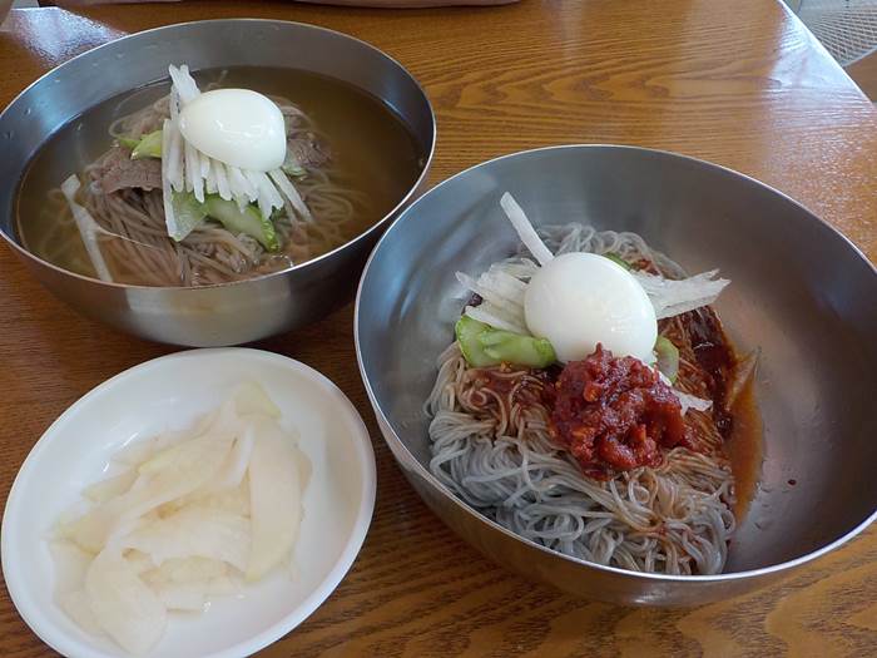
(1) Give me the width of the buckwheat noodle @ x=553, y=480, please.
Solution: 11.2 centimeters
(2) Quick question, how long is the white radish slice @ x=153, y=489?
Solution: 7.0 centimeters end to end.
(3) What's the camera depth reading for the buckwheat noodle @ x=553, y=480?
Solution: Maybe 38.4 centimeters.
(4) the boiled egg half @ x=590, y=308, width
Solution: Close to 4.2 centimeters.
